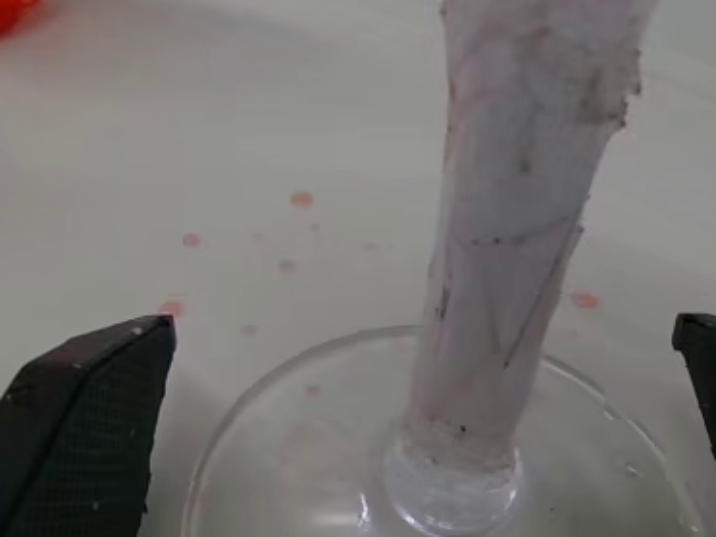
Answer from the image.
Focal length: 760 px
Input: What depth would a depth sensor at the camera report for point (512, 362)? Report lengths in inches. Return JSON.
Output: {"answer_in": 3.3}
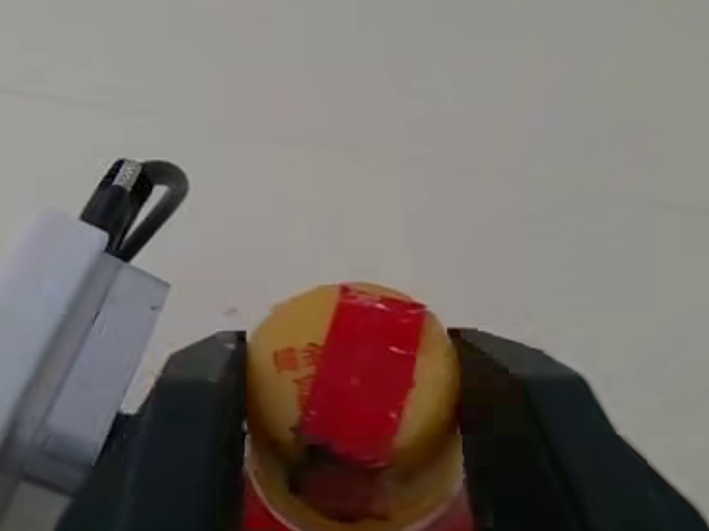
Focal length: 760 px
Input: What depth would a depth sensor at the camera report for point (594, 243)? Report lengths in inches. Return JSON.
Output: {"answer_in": 13.2}
